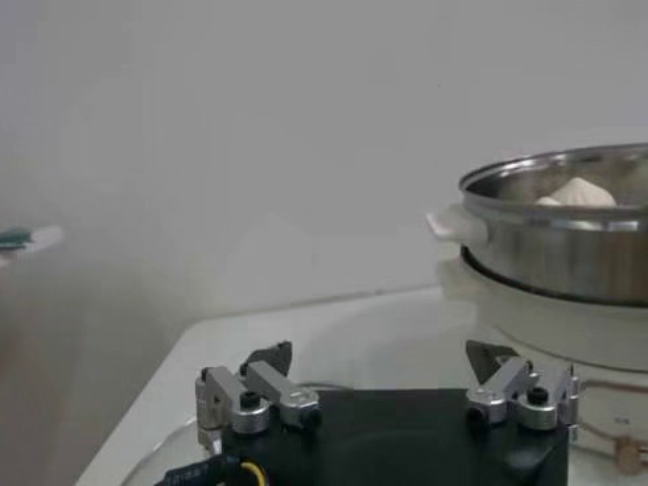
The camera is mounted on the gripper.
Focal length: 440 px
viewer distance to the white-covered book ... White-covered book not found
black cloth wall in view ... N
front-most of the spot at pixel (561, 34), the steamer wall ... The steamer wall
